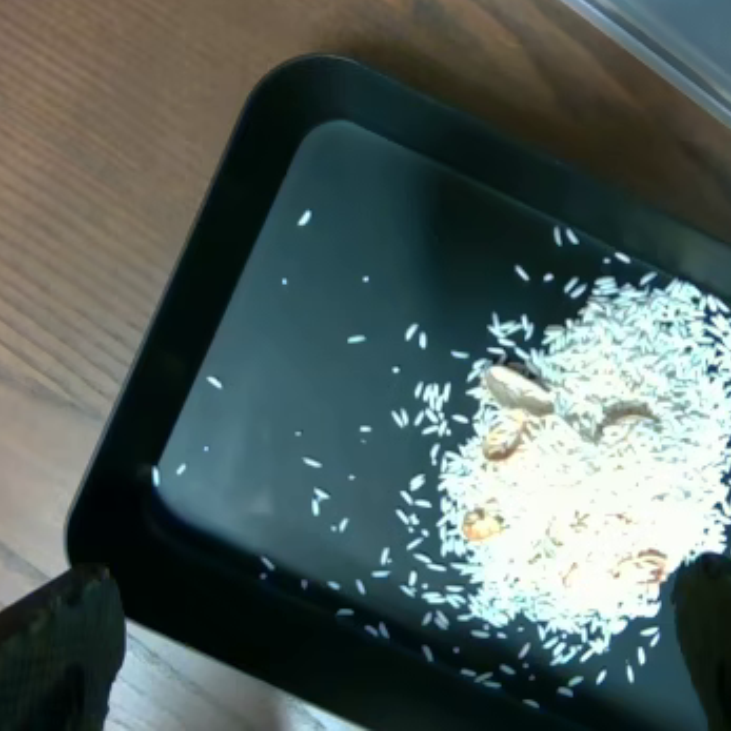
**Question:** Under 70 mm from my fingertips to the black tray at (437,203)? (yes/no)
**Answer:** no

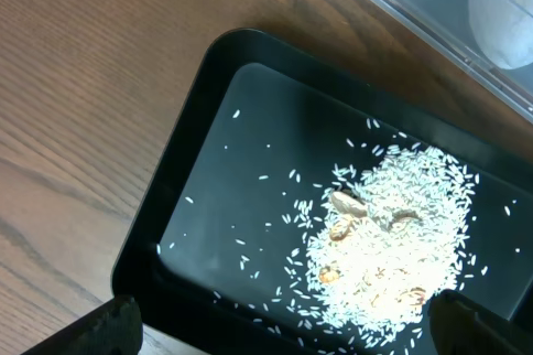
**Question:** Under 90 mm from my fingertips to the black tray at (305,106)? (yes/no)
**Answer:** no

